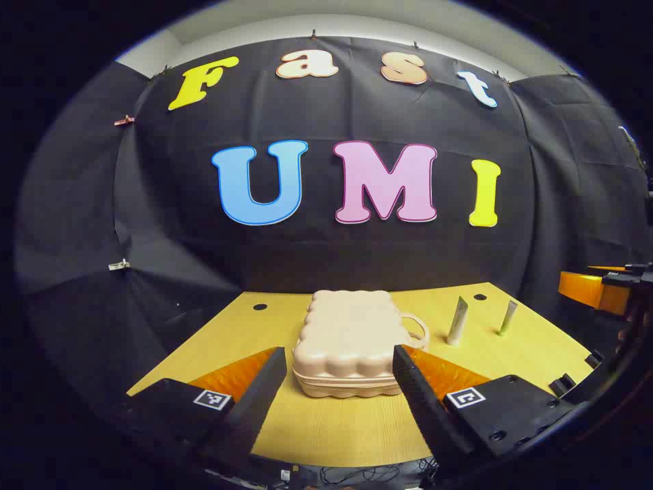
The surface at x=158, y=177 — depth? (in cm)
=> Depth: 65.7cm.
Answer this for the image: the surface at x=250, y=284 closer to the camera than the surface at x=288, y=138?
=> no
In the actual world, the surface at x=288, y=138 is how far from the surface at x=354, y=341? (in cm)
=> It comes to 68.6cm.
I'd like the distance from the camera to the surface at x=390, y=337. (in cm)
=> I'd estimate 36.6cm.
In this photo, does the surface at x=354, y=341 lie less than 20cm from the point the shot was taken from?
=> no
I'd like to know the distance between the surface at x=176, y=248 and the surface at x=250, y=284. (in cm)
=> It's about 36.9cm.
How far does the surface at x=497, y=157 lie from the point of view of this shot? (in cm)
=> 60.9cm.
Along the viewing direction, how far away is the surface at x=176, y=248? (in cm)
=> Depth: 74.8cm.
